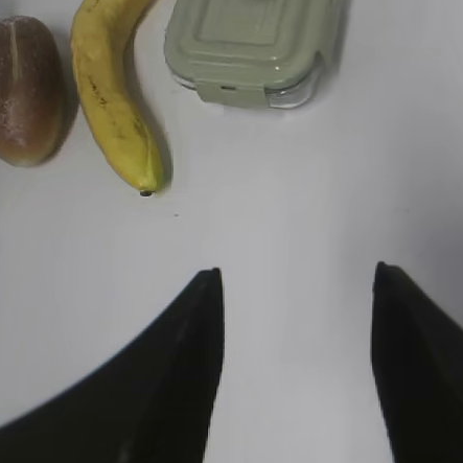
the banana at pixel column 107, row 17 horizontal offset from tool tip ... left 132 mm
the bread at pixel column 14, row 79 distance (gripper tips) ... 308 mm
the banana at pixel column 107, row 17 offset from fingertips along pointing direction ... 301 mm
gripper-frame vertical shift to the banana at pixel column 107, row 17 ... up 36 mm
